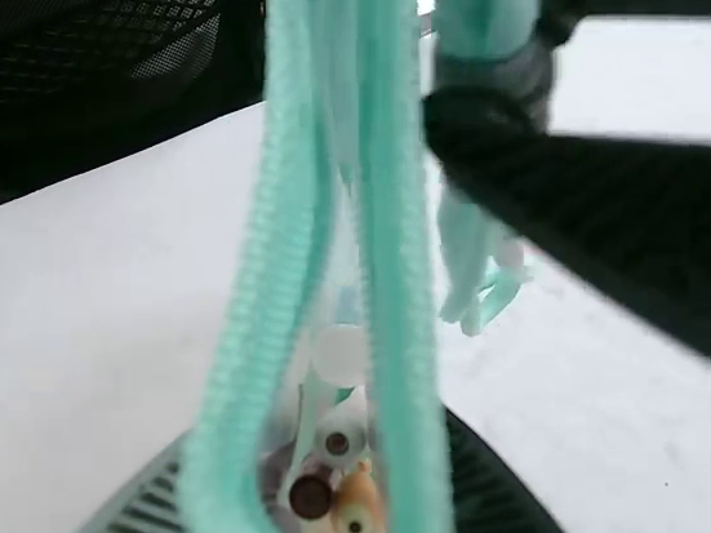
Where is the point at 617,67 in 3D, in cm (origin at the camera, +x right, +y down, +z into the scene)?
(15.9, -12.0, 35.9)

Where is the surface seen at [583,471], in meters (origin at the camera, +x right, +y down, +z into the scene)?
(0.089, 0.080, 0.232)

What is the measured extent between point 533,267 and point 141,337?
201mm

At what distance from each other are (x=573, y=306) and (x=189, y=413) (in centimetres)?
18.5

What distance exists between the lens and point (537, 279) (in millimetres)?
283

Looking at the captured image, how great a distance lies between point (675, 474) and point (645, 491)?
14mm

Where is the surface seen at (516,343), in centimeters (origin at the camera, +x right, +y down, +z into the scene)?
(7.3, 3.5, 26.6)

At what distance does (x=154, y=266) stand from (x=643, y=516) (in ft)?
0.855

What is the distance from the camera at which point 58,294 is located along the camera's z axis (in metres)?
0.323

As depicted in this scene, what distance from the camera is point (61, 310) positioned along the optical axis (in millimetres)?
316

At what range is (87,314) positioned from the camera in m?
0.312

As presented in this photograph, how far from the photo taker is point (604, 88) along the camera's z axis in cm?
35.0

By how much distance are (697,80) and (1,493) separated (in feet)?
1.392

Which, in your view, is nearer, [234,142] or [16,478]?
[16,478]

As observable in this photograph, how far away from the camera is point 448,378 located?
0.262m

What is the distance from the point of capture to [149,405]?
0.275 metres

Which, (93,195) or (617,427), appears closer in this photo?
(617,427)

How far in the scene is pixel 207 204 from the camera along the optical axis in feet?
1.133

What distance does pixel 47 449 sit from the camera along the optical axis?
27.1cm

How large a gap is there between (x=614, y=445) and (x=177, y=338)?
206 mm
